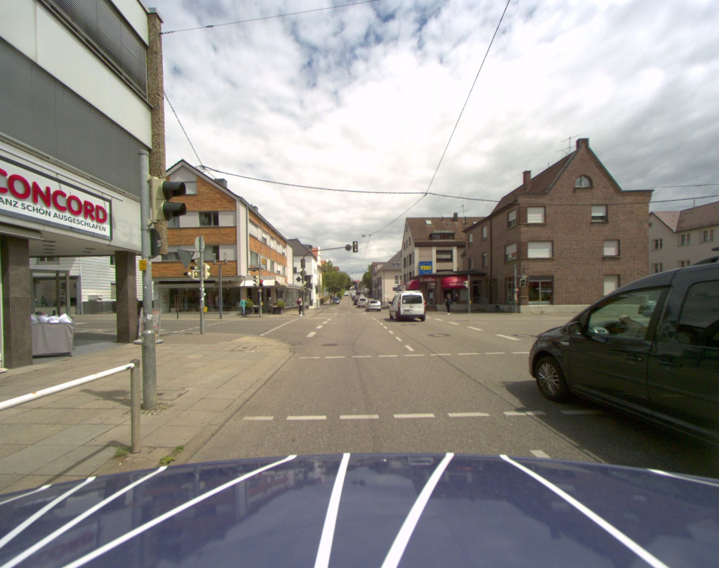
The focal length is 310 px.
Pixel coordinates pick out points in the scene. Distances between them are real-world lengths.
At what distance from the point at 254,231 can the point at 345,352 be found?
2321cm

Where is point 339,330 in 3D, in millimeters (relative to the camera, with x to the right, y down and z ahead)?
(-1022, 2329, 14989)

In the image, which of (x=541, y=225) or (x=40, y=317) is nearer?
(x=40, y=317)

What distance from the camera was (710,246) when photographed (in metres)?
29.7

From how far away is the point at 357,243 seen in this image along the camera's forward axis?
27611mm

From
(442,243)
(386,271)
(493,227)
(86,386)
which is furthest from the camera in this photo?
(386,271)

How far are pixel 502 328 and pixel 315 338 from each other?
9283 millimetres

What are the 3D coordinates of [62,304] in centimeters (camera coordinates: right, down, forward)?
(-928, 65, 917)

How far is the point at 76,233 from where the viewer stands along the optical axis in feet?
23.3

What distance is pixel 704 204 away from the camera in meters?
32.9

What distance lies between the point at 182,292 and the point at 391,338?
2512 cm

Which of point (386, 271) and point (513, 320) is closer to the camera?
point (513, 320)

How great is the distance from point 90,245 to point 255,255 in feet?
75.4

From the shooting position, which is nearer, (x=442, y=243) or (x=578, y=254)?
(x=578, y=254)

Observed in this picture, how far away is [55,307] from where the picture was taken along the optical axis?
9093 mm

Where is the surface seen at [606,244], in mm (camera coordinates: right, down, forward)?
(20549, -3172, 26598)

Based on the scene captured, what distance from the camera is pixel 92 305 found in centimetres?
2414

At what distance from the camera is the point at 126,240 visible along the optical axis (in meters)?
8.77

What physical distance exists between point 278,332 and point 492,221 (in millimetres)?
26169

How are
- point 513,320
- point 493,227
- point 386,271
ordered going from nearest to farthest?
point 513,320 → point 493,227 → point 386,271

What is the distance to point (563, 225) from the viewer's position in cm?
2649

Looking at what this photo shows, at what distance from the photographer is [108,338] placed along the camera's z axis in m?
11.2

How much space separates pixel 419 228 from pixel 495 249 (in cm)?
2250
